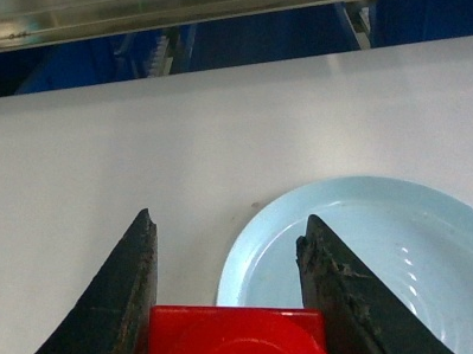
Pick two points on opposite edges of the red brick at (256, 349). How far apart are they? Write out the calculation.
Real size ≈ 2.8 cm
Edges: (148, 349), (325, 349)
Size in the image = 325 - 148 = 177 px
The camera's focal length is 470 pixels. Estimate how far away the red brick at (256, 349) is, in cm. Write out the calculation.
Depth = focal length × real size / size in the image = 470 × 2.8 / 177 = 7.4 cm
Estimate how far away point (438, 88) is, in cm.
40.4
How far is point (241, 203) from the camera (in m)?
0.360
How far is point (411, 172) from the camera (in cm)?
34.7
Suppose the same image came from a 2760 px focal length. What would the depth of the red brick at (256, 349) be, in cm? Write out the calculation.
Depth = focal length × real size / size in the image = 2760 × 2.8 / 177 = 43.7 cm
